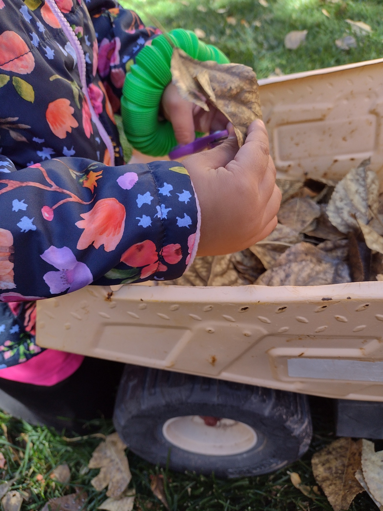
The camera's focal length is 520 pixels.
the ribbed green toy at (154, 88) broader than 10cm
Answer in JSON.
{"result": false}
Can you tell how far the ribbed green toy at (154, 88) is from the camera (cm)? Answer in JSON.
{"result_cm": 34.2}
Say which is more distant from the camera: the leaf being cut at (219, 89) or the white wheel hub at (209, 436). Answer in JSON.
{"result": "white wheel hub"}
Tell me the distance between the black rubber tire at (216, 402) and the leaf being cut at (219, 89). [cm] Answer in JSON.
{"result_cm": 18.7}
